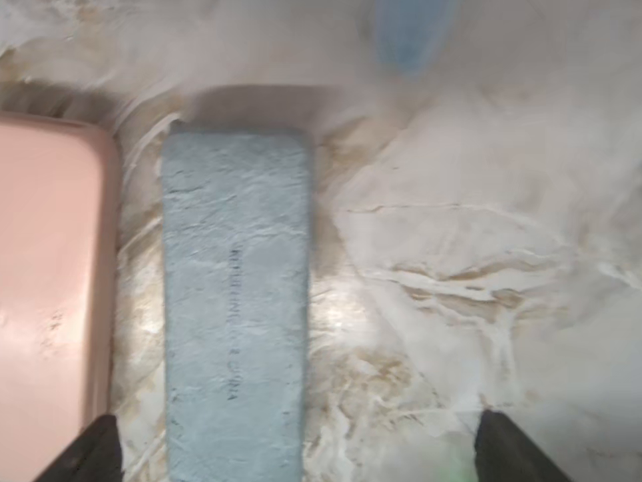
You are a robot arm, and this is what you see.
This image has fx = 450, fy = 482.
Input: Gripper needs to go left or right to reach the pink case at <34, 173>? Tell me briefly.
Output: Confirmed: left.
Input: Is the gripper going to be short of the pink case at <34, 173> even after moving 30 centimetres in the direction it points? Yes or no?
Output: No
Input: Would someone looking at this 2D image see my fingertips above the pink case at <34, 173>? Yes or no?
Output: No.
